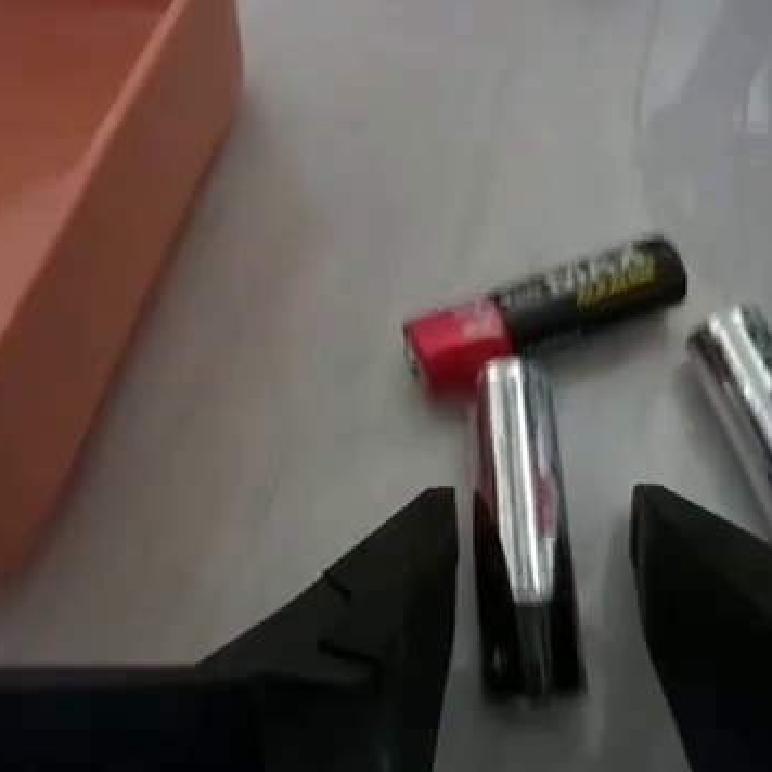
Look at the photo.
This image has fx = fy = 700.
Question: Determine whether the gripper fingers lie to the left or right of the orange tray located at (3, 126) in image coordinates. Return JSON.
Answer: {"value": "right"}

Question: Looking from the orange tray located at (3, 126) in the image, is the battery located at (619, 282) up or down? Return JSON.
Answer: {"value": "down"}

Question: Which sideways direction should the gripper take to line up with the battery? Return JSON.
Answer: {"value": "right"}

Question: Along the gripper's pointing axis, does a displacement of 5 centimetres leave the fingertips short of the plane level with the battery? Return JSON.
Answer: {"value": false}

